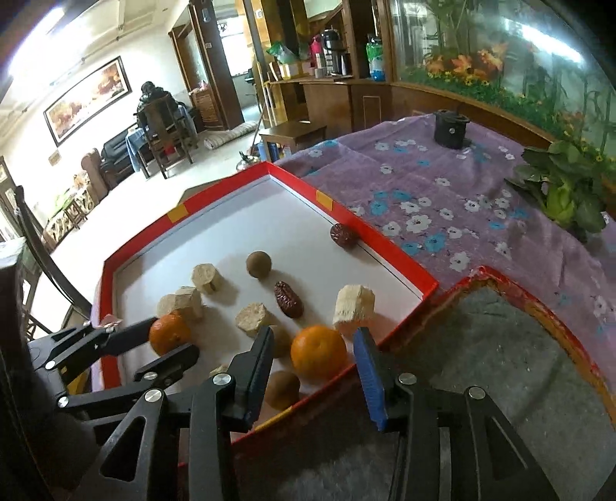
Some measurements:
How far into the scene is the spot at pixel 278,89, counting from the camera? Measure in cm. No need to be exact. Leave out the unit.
151

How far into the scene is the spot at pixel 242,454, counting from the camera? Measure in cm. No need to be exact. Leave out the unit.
11

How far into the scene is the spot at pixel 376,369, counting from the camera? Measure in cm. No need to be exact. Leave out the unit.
8

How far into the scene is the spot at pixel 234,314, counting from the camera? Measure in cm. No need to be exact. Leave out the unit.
18

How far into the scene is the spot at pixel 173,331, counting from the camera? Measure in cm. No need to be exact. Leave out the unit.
15

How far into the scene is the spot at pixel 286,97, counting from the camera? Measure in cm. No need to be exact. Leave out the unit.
160

